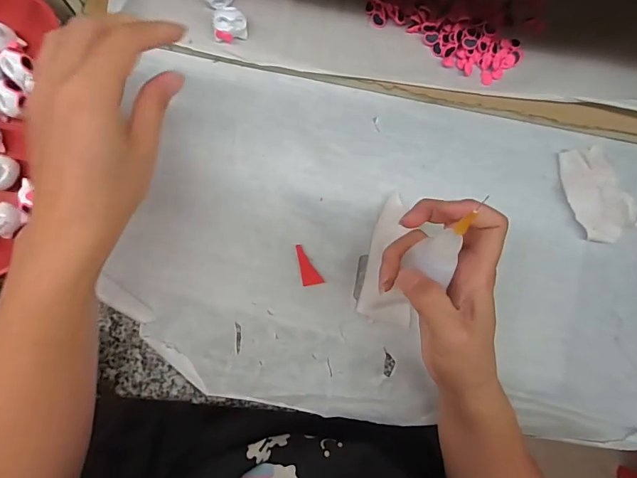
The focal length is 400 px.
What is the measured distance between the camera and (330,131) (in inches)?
13.24

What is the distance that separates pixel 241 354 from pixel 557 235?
0.278 m

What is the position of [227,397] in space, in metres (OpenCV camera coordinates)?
(-0.069, 0.120, 0.308)

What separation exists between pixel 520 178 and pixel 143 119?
0.958 ft

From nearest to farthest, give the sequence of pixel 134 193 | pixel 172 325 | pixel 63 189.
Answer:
pixel 63 189 < pixel 134 193 < pixel 172 325

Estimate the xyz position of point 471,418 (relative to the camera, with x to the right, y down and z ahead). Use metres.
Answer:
(0.097, 0.114, 0.250)

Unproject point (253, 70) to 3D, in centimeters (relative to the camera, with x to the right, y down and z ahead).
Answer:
(-5.4, -14.2, 34.1)

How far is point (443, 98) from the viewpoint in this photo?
0.331m

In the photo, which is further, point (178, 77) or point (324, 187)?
point (324, 187)

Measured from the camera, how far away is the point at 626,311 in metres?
0.335

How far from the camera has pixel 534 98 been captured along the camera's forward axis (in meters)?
0.331

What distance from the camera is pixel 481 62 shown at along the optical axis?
13.03 inches

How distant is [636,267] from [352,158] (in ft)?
0.875

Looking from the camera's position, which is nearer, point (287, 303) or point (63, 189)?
point (63, 189)

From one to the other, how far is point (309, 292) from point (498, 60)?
0.250 m

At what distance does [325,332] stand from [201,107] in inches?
8.07

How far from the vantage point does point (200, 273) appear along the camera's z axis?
12.43 inches

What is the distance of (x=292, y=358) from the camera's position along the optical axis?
0.312 m

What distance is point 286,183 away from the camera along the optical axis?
12.91 inches

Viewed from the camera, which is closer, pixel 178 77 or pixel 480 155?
pixel 178 77

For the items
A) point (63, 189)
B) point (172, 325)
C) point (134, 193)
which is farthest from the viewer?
point (172, 325)

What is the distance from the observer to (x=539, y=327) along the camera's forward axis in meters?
0.321

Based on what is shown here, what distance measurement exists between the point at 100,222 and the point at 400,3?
286mm
